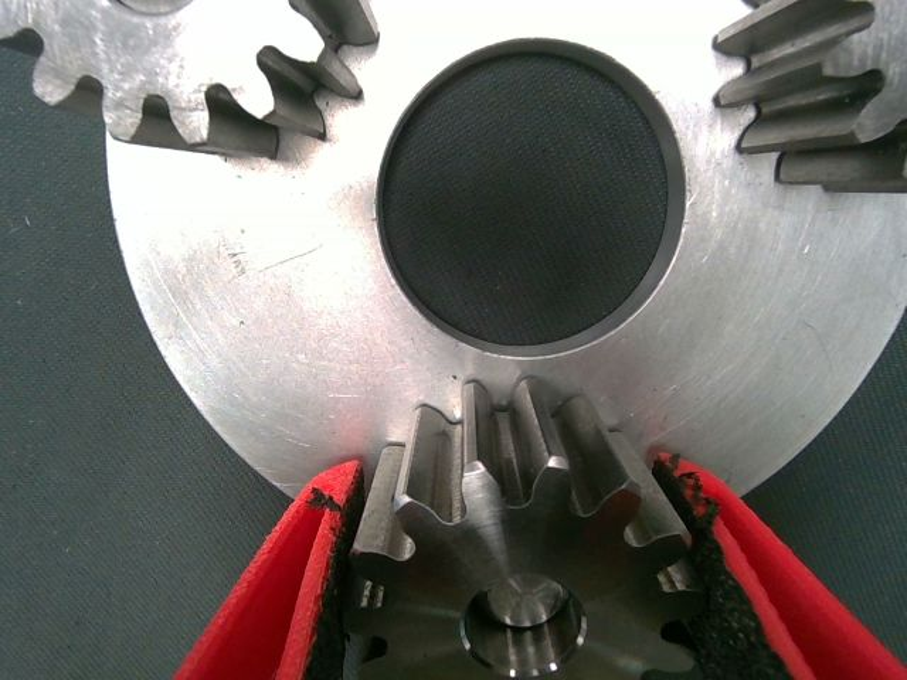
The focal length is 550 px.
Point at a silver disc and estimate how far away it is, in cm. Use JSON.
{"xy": [285, 325], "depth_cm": 9.3}
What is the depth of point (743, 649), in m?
0.065
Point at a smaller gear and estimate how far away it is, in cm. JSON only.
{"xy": [520, 544], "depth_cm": 7.2}
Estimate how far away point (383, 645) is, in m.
0.078
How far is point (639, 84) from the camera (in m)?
0.085
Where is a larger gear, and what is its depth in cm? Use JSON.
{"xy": [180, 74], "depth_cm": 5.9}
